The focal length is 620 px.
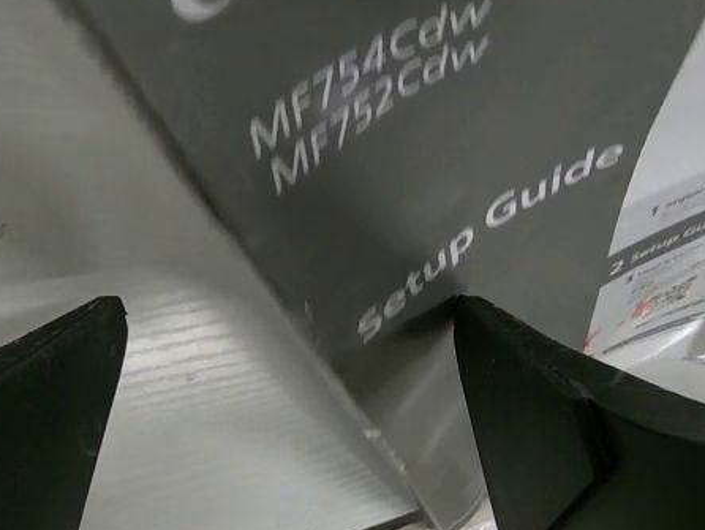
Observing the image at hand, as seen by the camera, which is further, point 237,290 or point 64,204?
point 237,290

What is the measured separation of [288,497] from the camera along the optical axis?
8.14 inches

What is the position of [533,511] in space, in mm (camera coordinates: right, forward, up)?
(29, 103, -40)

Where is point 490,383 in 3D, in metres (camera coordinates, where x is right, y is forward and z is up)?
(0.027, 0.125, -0.023)

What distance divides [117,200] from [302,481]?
11.4cm

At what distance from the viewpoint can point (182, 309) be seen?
170 millimetres

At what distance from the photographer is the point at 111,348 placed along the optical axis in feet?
0.463

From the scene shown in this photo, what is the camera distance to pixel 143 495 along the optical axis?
0.174m

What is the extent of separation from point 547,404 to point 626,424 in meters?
0.022

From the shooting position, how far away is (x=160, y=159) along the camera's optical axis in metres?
0.157

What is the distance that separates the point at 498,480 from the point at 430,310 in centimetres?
4.6

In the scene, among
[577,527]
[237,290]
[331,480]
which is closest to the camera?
[577,527]

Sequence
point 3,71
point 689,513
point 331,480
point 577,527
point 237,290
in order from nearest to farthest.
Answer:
1. point 689,513
2. point 577,527
3. point 3,71
4. point 237,290
5. point 331,480

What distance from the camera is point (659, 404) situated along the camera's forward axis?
84mm

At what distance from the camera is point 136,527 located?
175 millimetres

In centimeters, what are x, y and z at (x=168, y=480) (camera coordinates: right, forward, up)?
(-5.4, 17.8, -6.2)

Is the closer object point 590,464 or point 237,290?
point 590,464

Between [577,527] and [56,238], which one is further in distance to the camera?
[56,238]

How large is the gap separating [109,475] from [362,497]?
97 mm

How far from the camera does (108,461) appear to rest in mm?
166

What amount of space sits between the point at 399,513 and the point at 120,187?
0.165m

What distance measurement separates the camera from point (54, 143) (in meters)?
0.141

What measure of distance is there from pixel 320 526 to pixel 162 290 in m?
0.107
